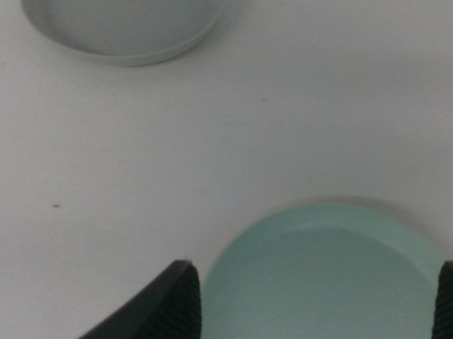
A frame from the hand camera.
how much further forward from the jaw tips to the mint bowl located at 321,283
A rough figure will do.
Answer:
21 cm
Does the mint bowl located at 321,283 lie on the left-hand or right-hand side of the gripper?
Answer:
right
